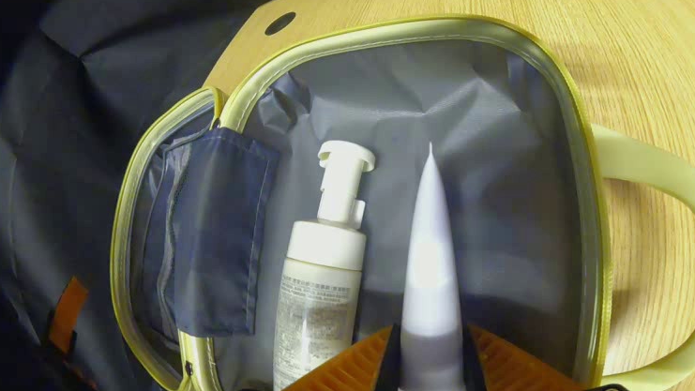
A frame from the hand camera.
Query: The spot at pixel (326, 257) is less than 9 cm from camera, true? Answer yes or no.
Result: no
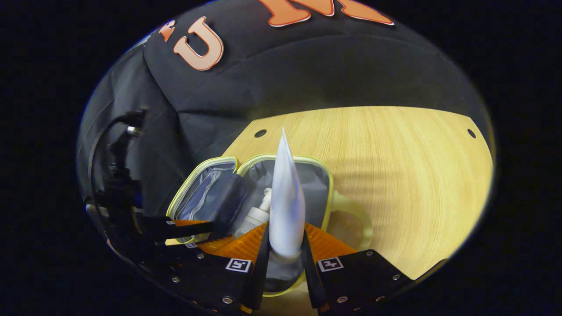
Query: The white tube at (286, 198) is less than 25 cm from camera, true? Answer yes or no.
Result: yes
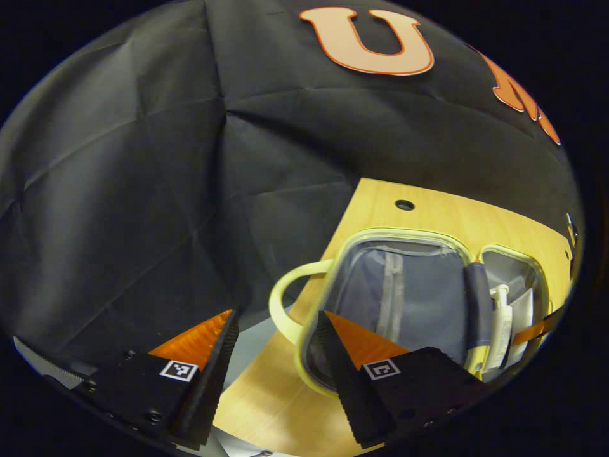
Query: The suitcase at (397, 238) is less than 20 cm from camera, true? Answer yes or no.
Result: no
